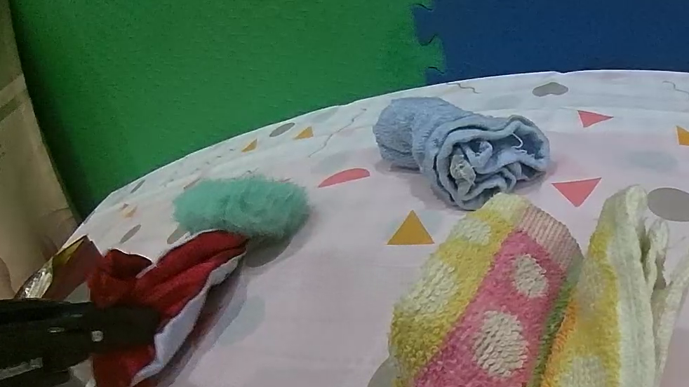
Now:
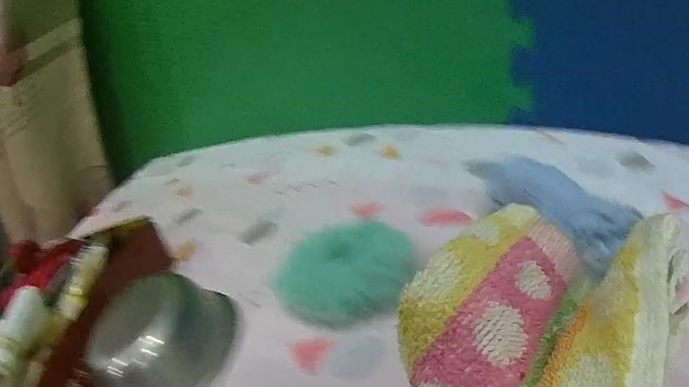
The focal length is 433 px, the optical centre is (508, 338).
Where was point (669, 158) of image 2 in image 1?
[587, 82]
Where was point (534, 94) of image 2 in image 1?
[443, 50]
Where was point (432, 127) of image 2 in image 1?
[350, 104]
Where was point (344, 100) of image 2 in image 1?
[267, 97]
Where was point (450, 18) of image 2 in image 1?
out of view
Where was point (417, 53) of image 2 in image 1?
[326, 36]
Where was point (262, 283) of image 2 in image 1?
hidden
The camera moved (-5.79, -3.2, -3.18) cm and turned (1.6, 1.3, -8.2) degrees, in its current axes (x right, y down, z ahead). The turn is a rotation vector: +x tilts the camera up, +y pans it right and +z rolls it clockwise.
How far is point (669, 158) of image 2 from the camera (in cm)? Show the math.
Same point in image 1: (587, 82)
Lens distortion: too large to triangulate
Depth by eye ≈ 36.7 cm
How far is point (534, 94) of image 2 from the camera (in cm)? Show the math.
Same point in image 1: (443, 50)
Lens distortion: too large to triangulate
Depth by eye ≈ 40.2 cm
